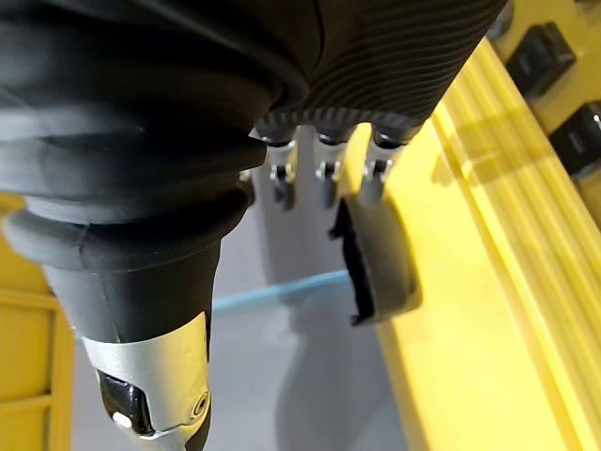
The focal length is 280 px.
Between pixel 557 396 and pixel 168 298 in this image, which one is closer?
pixel 168 298

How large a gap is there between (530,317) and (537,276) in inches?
0.98

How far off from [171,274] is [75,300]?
0.78 inches

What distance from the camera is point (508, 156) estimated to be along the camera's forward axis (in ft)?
0.646

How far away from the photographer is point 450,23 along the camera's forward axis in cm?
6.7

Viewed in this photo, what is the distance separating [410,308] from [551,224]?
17.7 centimetres

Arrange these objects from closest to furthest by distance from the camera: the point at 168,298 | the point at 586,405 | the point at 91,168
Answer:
1. the point at 91,168
2. the point at 168,298
3. the point at 586,405

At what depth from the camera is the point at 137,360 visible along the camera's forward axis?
0.234ft

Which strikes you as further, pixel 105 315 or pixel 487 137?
pixel 487 137

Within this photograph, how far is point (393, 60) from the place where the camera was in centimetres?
7.7

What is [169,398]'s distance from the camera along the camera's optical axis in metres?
0.081

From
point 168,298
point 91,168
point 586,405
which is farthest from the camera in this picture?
point 586,405

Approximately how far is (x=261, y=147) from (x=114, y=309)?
0.049 metres

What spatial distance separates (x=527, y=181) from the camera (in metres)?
0.192

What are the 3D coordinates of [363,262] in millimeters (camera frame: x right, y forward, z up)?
(74, 300, -26)

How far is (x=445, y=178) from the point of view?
8.47 inches

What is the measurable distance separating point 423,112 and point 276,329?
813 millimetres

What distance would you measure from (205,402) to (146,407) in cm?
2.2

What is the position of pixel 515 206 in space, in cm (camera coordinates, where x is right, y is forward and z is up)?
(14.5, 18.6, 2.1)

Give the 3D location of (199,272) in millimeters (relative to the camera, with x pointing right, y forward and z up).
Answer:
(-23, 70, -8)

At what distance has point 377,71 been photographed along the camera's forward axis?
0.080m

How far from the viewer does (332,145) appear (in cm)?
14.6

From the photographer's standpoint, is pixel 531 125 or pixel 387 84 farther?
pixel 531 125
